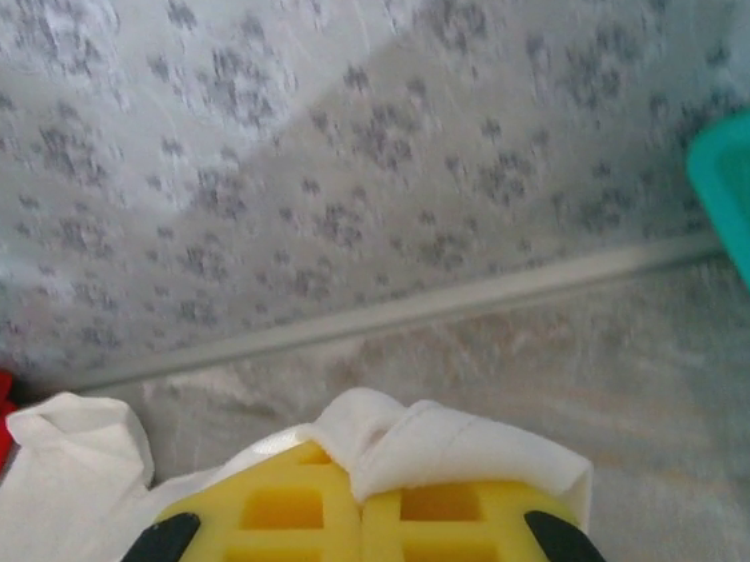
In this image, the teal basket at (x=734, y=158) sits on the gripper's right.
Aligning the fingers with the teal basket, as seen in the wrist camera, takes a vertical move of 2 mm up.
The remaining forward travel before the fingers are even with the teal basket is 206 mm.
